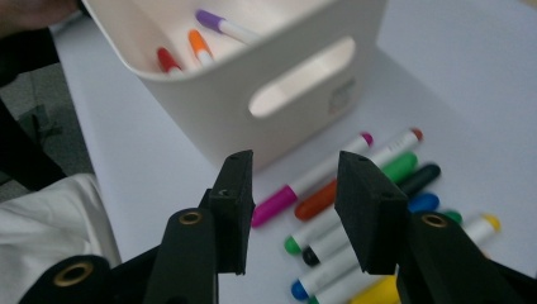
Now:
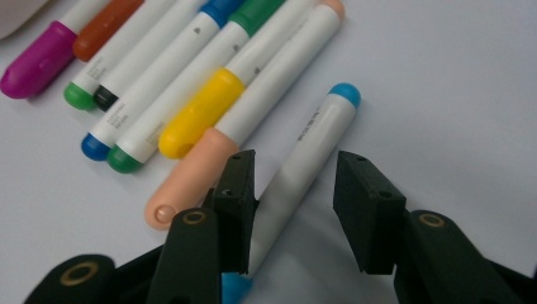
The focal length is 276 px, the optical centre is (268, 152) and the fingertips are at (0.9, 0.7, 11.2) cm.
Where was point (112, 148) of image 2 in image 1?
[310, 298]
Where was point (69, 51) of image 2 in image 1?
[289, 207]
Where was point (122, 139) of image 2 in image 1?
[320, 296]
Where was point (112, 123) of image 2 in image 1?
[316, 283]
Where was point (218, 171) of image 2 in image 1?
out of view
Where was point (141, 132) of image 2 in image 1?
[333, 297]
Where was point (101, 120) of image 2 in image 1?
[309, 276]
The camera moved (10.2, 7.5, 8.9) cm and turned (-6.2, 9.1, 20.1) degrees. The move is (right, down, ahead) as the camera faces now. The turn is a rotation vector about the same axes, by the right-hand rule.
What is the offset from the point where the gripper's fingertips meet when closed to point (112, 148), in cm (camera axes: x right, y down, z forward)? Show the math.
In image 1: (310, 298)
Lens distortion: small
Without the rotation = (310, 298) rotated by (6.2, -9.1, -20.1) degrees = (305, 245)
Parallax in x = 305 - 112 = 193 px
Pixels from centre = 305 - 268 = 37 px
Depth = (focal length * move right - pixels from centre * move ahead) / parallax = (276 * 10.2 - 37 * 8.9) / 193 = (2815.2 - 329.3) / 193 = 2485.9 / 193 = 12.9 cm
Right of the camera = (x - centre x) * depth / focal length = (112 - 268) * 12.9 / 276 = -7.3 cm
Down from the camera = (y - centre y) * depth / focal length = (148 - 152) * 12.9 / 276 = -0.2 cm
From the fingertips = (right, down, depth) - fingertips = (-7.3, -0.2, 12.9) - (0.9, 0.7, 11.2) = (-8.2, -0.9, 1.7) cm
Would the fingertips close on that exact spot? no
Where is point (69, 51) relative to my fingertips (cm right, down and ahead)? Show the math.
In image 1: (289, 207)
Lens distortion: small
Without the rotation = (289, 207) rotated by (6.2, -9.1, -20.1) degrees = (258, 174)
Parallax in x = 258 - 69 = 189 px
Pixels from centre = 258 - 268 = -10 px
Depth = (focal length * move right - pixels from centre * move ahead) / parallax = (276 * 10.2 - (-10) * 8.9) / 189 = (2815.2 - (-89)) / 189 = 2904.2 / 189 = 15.4 cm
Right of the camera = (x - centre x) * depth / focal length = (69 - 268) * 15.4 / 276 = -11.1 cm
Down from the camera = (y - centre y) * depth / focal length = (51 - 152) * 15.4 / 276 = -5.6 cm
From the fingertips = (right, down, depth) - fingertips = (-11.1, -5.6, 15.4) - (0.9, 0.7, 11.2) = (-12.0, -6.3, 4.2) cm
Would the fingertips close on that exact spot? no
